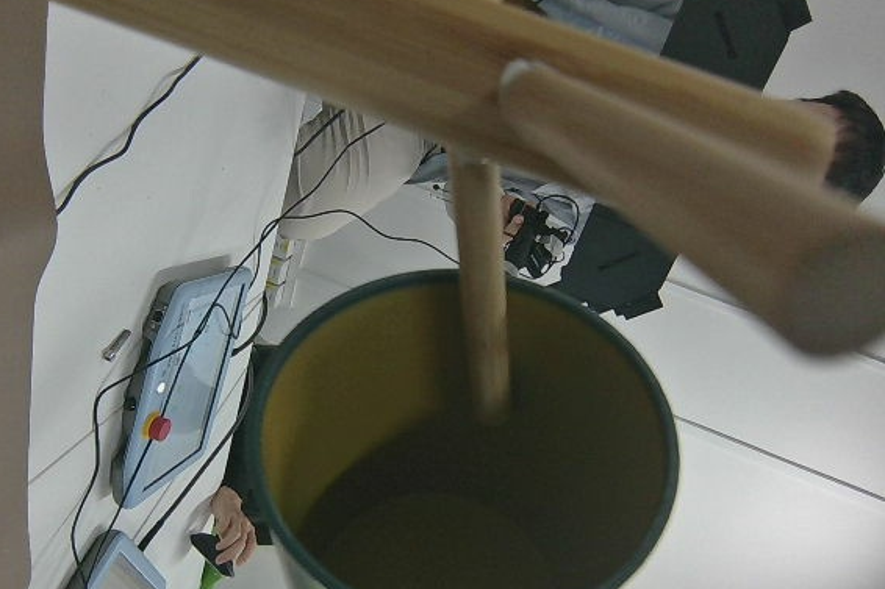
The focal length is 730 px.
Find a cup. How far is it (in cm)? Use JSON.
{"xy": [455, 550], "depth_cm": 18.3}
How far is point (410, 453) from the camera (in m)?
0.183
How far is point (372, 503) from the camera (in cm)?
19.1
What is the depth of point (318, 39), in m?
0.119
